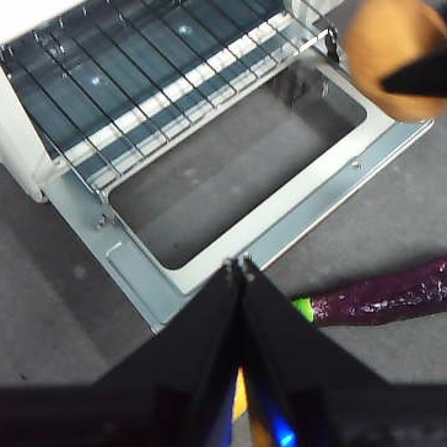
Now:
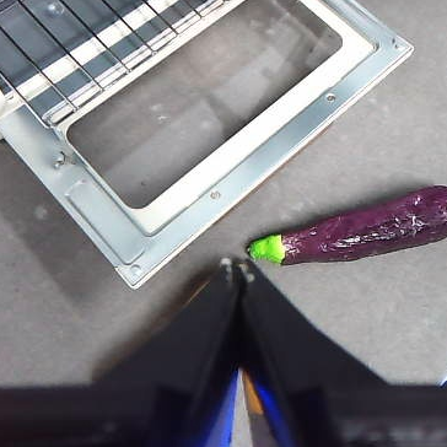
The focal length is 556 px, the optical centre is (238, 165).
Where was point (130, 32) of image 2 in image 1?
[169, 103]
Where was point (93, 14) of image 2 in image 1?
[135, 86]
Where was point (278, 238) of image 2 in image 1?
[307, 301]
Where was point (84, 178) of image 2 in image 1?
[123, 240]
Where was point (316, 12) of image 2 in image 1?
[340, 86]
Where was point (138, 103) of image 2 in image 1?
[173, 169]
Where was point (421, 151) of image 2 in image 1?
[444, 218]
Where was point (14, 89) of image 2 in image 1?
[62, 154]
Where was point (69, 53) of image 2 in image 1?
[113, 122]
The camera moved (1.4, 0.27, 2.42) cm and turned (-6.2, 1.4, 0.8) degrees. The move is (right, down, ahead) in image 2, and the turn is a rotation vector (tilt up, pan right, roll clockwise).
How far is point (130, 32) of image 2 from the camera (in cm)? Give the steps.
Match in image 1: (169, 103)
Lens distortion: small
Corrected for the turn = (169, 103) rotated by (6.2, -1.4, -0.8) degrees = (152, 42)
Shift in x = 152 - 130 = 22 px
Pixels from centre = 152 - 238 = -86 px
Depth = (focal length * move right - pixels from centre * move ahead) / shift = (556 * 1.4 - (-86) * 2.42) / 22 = (778.4 - (-208.12)) / 22 = 986.52 / 22 = 44.8 cm
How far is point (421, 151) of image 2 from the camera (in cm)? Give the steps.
Match in image 1: (444, 218)
Lens distortion: small
Corrected for the turn = (444, 218) rotated by (6.2, -1.4, -0.8) degrees = (428, 155)
Shift in x = 428 - 421 = 7 px, too small to triangulate
Estimated depth ~ 46.6 cm
